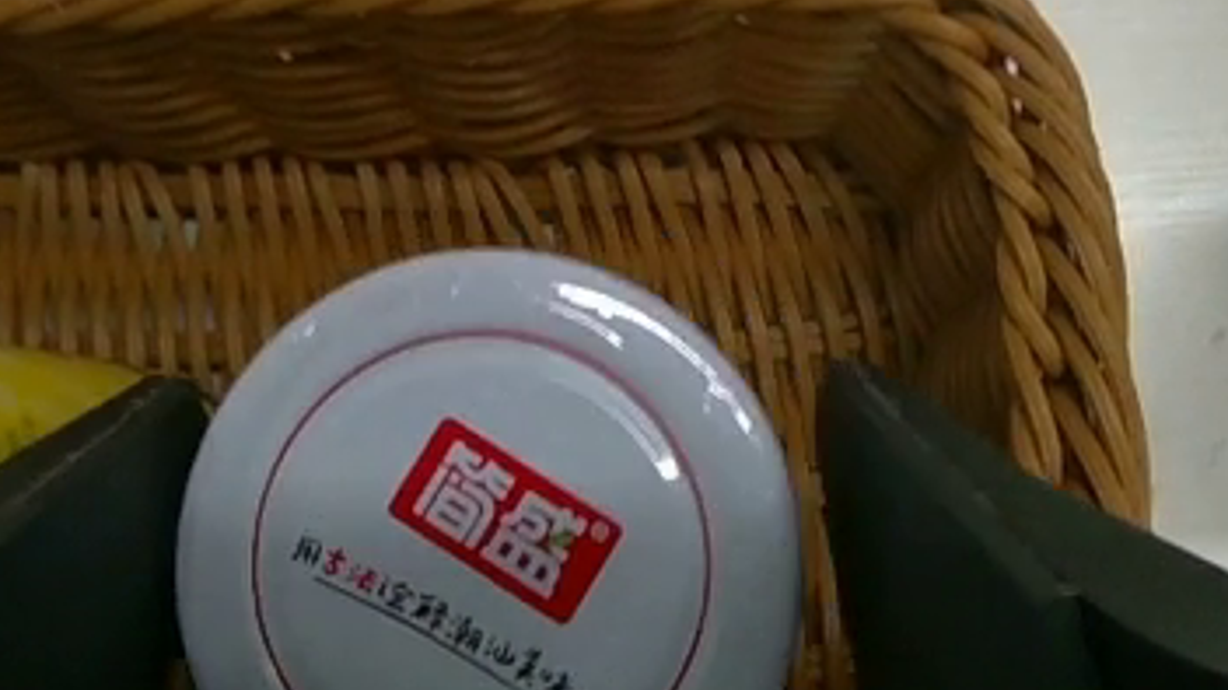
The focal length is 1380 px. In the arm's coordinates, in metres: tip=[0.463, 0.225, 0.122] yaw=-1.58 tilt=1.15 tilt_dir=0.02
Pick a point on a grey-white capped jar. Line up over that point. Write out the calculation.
Grey-white capped jar: at (488, 579)
Where the gripper would land: (509, 400)
Offset right in the picture ≈ -0.001 m
Offset up in the picture ≈ -0.019 m
Picture right, in the arm's axes = (cos(yaw), sin(yaw)) = (cos(-1.58), sin(-1.58)) = (-0.009, -1.000)
Picture up, in the arm's axes = (-sin(yaw), cos(yaw)) = (1.000, -0.009)
Move = offset right × picture right + offset up × picture up = -0.001 × (-0.009, -1.000) + (-0.019) × (1.000, -0.009) = (-0.019, 0.001) m
Goal = tip + move = (0.463, 0.225) + (-0.019, 0.001) = (0.444, 0.226) m
Distance to move = √((-0.019)² + 0.001²) = 0.019 m
Lined up before moving (within 0.02 m)? 0.019 < 0.02, so yes
